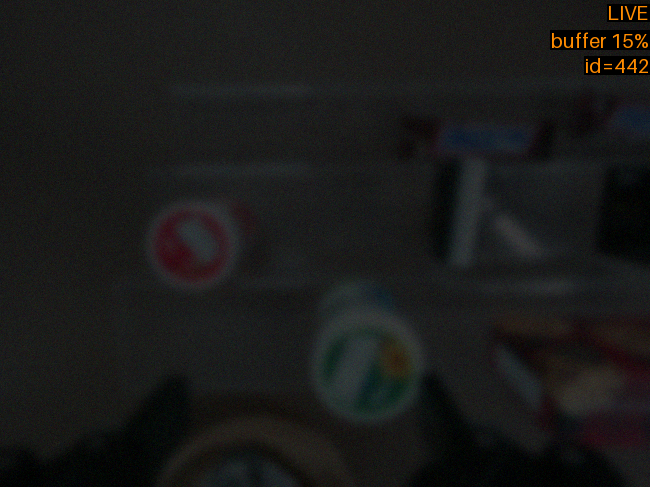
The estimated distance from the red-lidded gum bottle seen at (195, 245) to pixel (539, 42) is 38.7 cm.
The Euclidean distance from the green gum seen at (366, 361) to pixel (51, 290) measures 39.0 cm.
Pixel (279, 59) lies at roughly 38.8 cm from the camera.
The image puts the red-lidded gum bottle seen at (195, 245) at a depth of 24.1 cm.
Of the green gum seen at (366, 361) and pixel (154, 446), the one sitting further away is the green gum seen at (366, 361).
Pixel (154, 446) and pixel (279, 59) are 36.8 cm apart.
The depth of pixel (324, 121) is 39.7 cm.
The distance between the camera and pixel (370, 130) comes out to 39.8 cm.
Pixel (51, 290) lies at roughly 41.7 cm from the camera.
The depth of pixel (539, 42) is 38.9 cm.
